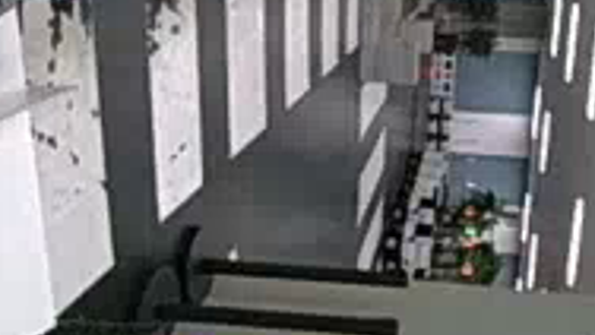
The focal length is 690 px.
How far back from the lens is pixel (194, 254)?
115.8 inches
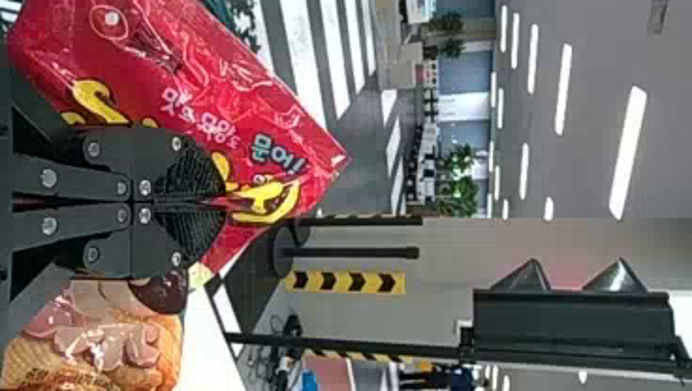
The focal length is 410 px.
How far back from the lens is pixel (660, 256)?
93.1 inches
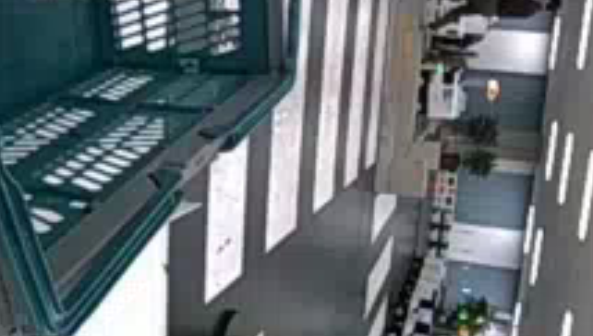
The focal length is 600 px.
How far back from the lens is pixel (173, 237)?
89.7 inches
